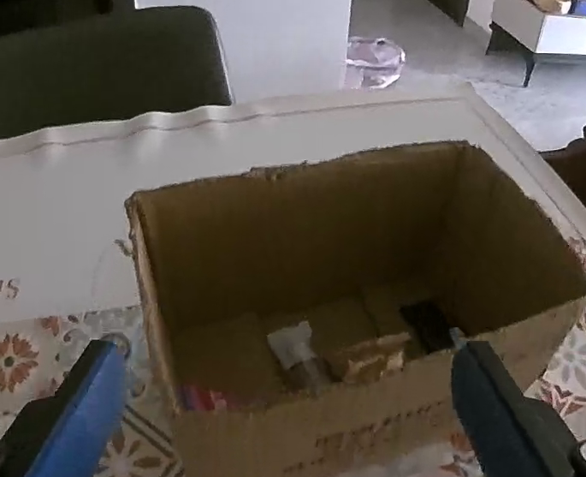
Measured from the camera, the point at <308, 426> is 24 centimeters away.
The range from the camera to the point at <412, 212> is 37 centimeters.
The point at <139, 396> has a depth from the camera of 37 centimeters.
In terms of distance to the camera, between the point at <169, 140> and the point at <423, 60> the larger belongs to the point at <423, 60>.
The scene depth at the point at <551, 436> is 8 centimeters.
The distance from the camera to the point at <565, 320> is 26 centimeters.
The 3D distance between the point at <423, 60> and the point at <169, 140> comes to 206 centimeters.
